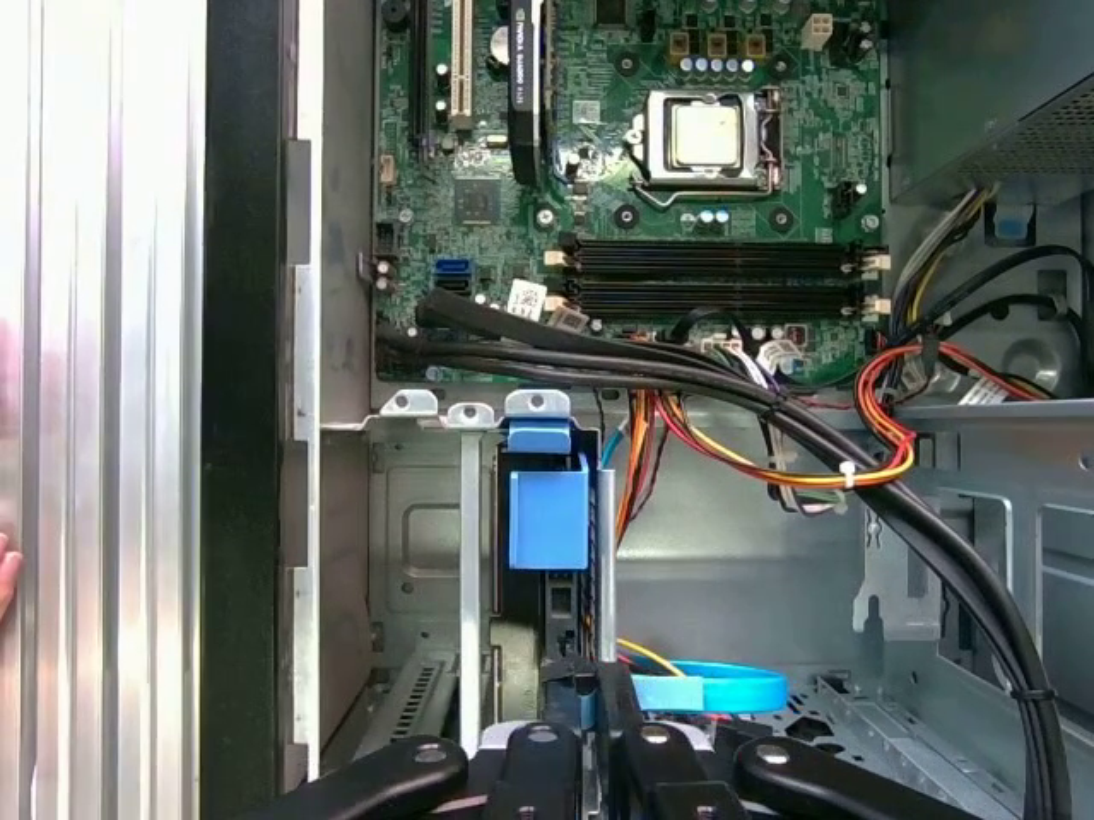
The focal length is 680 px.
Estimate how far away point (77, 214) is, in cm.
33.4
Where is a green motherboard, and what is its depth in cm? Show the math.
Location: (457, 214)
Endpoints: (376, 167), (881, 167)
Size in pixels = 881 − 376 = 505 px
Actual size ≈ 24.3 cm
Distance = focal length × actual size ÷ size in pixels = 680 × 24.3 ÷ 505 = 32.7 cm
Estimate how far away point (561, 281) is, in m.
0.31
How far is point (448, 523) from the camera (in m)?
0.33
